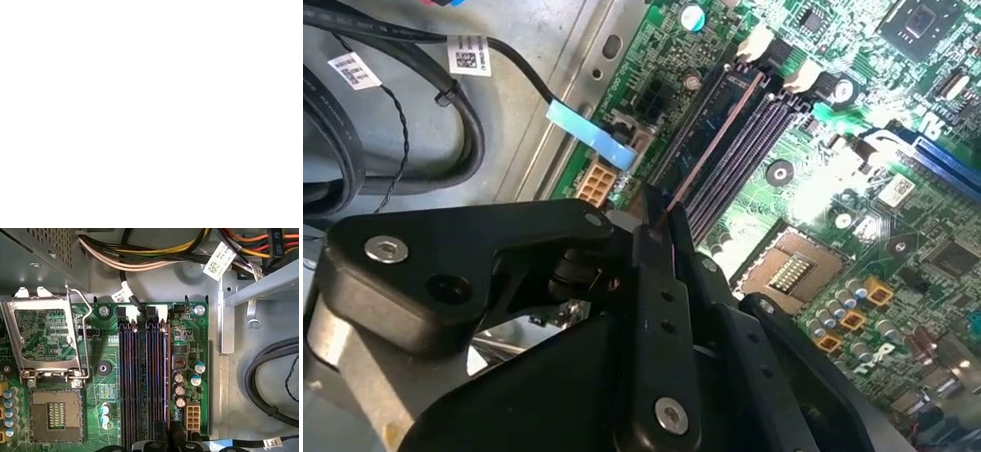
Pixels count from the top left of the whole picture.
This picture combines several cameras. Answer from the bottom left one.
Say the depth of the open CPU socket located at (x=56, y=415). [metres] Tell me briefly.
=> Measured from the camera, the open CPU socket located at (x=56, y=415) is 0.184 metres away.
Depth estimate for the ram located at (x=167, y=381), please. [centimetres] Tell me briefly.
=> The camera is separated from the ram located at (x=167, y=381) by 17.2 centimetres.
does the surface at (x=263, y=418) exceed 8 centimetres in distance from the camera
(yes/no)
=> yes
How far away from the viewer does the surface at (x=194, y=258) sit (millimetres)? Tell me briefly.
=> In camera coordinates, the surface at (x=194, y=258) has a depth of 179 millimetres.
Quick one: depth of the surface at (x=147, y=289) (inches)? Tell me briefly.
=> From where the picture was taken, the surface at (x=147, y=289) is about 7.6 inches away.
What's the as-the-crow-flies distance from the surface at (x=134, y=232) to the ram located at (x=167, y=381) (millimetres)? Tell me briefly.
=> The distance from the surface at (x=134, y=232) to the ram located at (x=167, y=381) is 118 millimetres.
